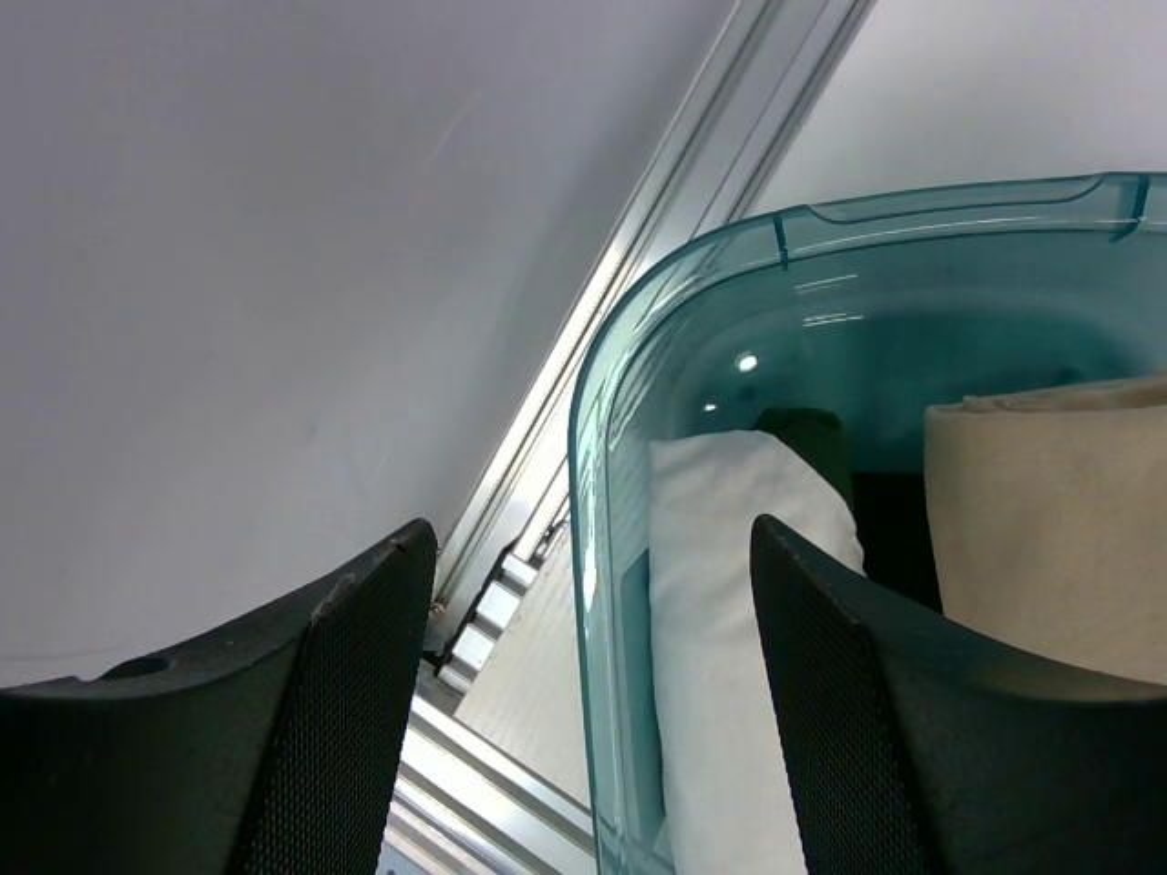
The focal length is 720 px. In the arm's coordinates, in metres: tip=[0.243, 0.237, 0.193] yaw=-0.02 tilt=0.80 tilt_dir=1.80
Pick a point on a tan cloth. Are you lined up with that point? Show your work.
Tan cloth: at (1047, 482)
Where the gripper would land if it went straight down: (669, 455)
Gap right in the picture ≈ 0.113 m
Gap up in the picture ≈ 0.000 m
Picture right, in the arm's axes = (cos(yaw), sin(yaw)) = (cos(-0.02), sin(-0.02)) = (1.000, -0.020)
Picture up, in the arm's axes = (-sin(yaw), cos(yaw)) = (0.020, 1.000)
Move = gap right · picture right + gap up · picture up = 0.113 · (1.000, -0.020) + 0.000 · (0.020, 1.000) = (0.113, -0.002) m
New position = tip + move = (0.243, 0.237) + (0.113, -0.002) = (0.356, 0.235) m
Length of the move = √(0.113² + (-0.002)²) = 0.113 m
Lined up (within 0.02 m)? 0.113 ≥ 0.02, so no
